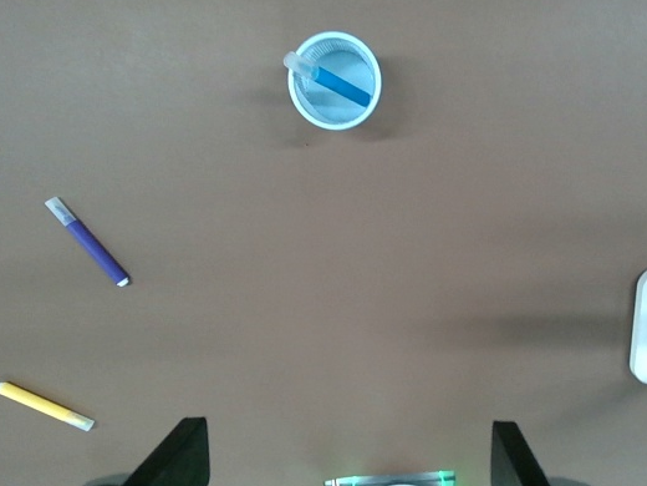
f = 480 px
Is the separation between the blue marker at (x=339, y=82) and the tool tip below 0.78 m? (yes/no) yes
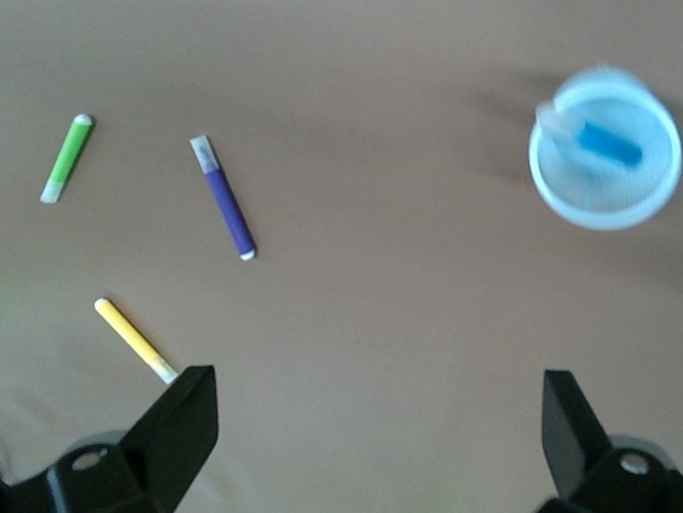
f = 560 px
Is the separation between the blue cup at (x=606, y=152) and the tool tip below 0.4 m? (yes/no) yes
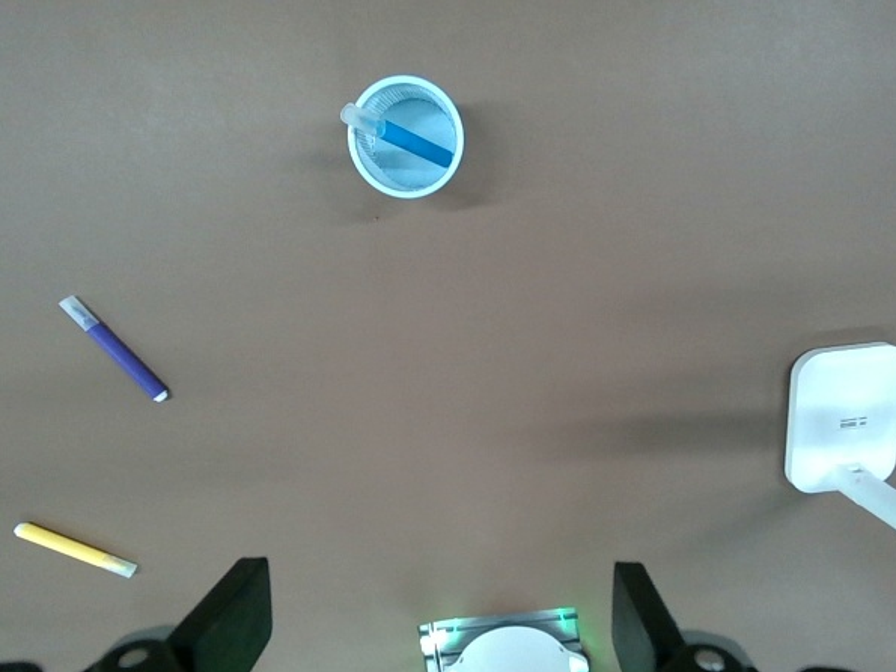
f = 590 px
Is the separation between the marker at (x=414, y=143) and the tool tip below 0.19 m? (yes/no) no
